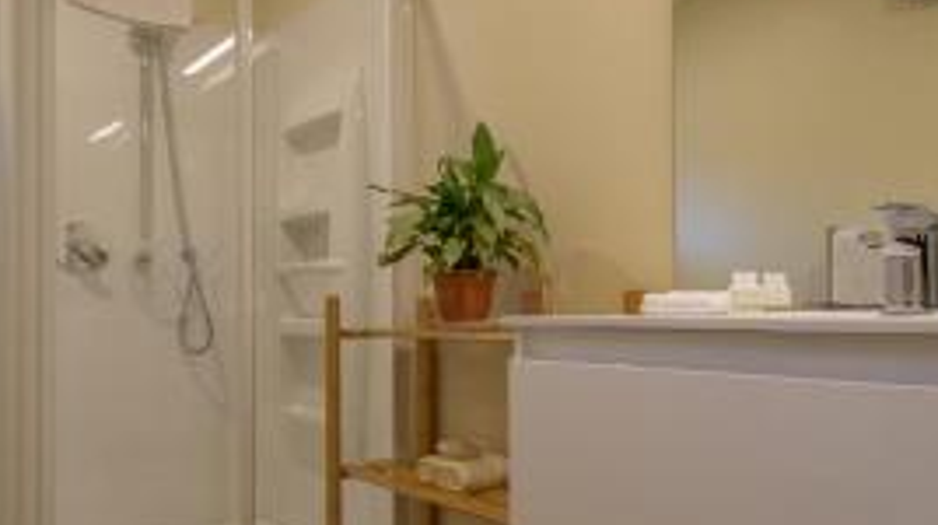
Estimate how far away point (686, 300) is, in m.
1.309
